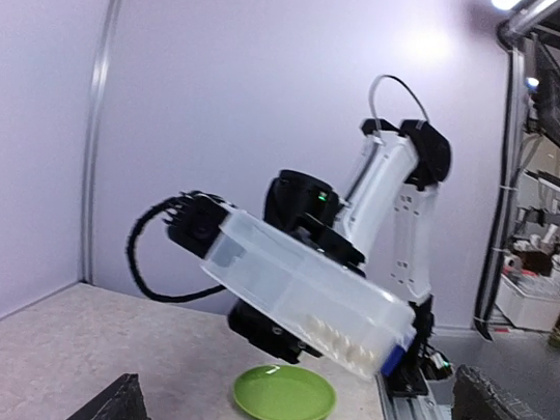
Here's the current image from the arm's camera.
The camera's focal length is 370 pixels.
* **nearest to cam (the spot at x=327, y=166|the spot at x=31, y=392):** The spot at x=31, y=392
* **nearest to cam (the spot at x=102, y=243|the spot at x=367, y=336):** The spot at x=367, y=336
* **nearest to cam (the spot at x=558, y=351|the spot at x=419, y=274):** The spot at x=419, y=274
